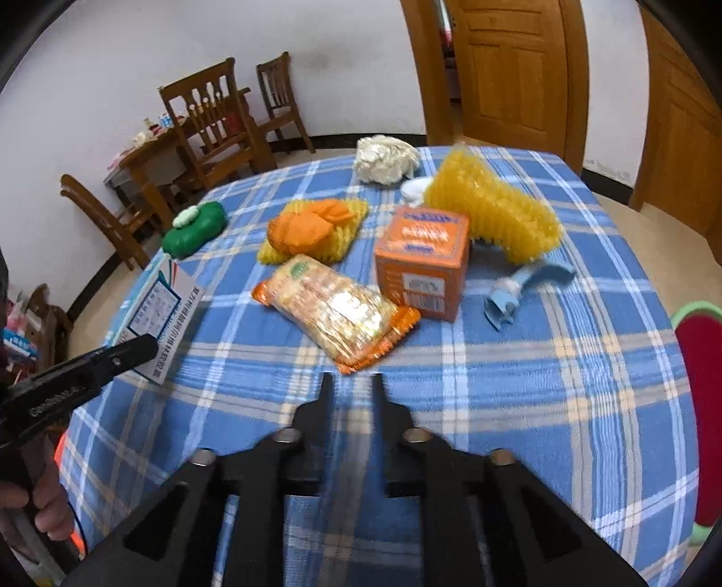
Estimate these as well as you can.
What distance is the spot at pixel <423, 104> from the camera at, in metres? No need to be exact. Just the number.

1.31

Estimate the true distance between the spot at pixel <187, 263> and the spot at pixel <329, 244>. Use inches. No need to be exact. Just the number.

8

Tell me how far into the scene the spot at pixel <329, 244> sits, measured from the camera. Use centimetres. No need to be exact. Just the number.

19

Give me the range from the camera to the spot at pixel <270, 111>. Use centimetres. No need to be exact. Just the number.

180

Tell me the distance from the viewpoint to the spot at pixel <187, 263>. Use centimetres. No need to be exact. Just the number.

27

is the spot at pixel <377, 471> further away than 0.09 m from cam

Yep.

